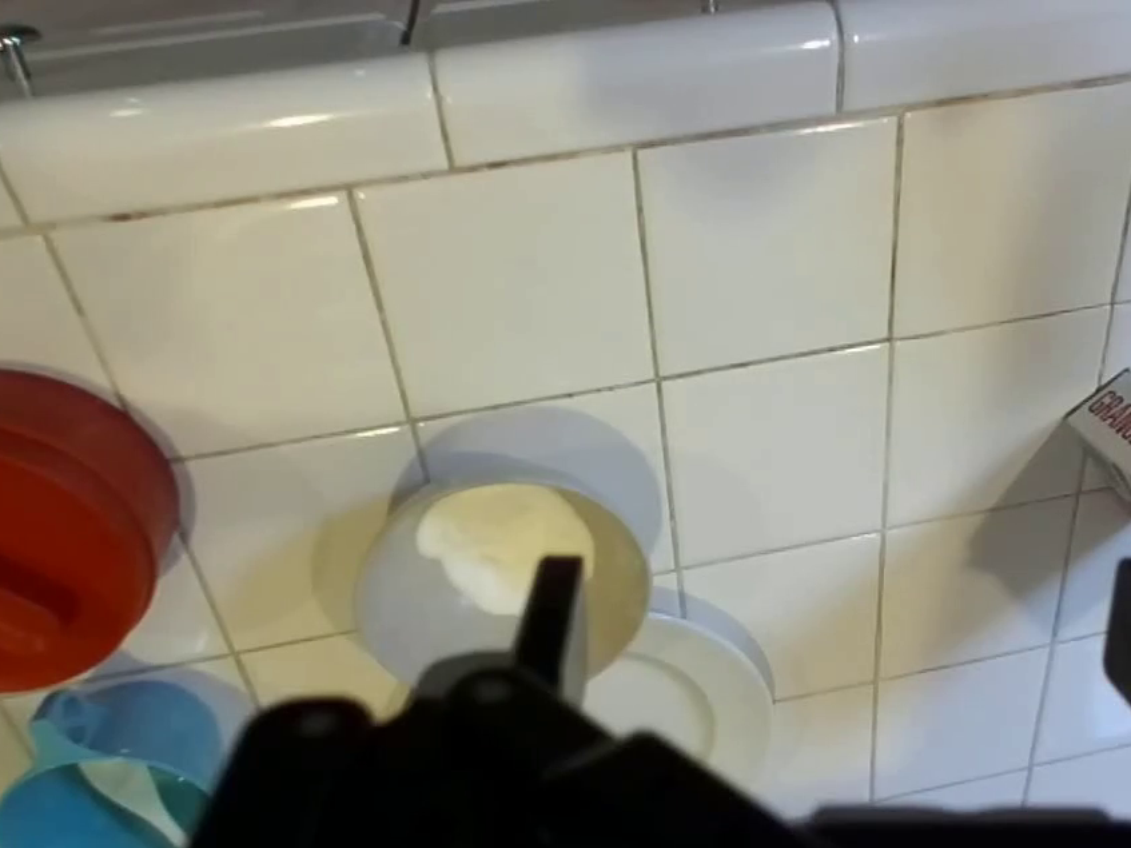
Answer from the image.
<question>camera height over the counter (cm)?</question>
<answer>38.6</answer>
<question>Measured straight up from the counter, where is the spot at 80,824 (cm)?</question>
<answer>3.6</answer>
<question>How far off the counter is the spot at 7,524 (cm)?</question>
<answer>5.4</answer>
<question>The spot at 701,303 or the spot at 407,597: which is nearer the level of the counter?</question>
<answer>spot at 701,303</answer>
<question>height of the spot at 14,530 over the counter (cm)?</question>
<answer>5.5</answer>
